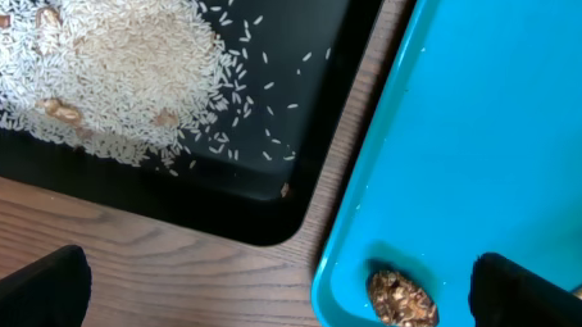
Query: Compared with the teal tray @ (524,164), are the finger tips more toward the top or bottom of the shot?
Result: Bottom.
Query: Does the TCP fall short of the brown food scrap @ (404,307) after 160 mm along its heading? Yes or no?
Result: No.
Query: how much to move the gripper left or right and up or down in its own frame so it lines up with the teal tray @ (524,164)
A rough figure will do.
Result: Right: 16 cm and down: 7 cm.
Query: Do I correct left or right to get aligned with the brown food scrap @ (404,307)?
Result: Right.
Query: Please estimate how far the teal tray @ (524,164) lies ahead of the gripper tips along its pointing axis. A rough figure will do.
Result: 16 cm.
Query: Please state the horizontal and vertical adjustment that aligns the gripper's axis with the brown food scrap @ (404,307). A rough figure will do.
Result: Right: 8 cm and down: 16 cm.
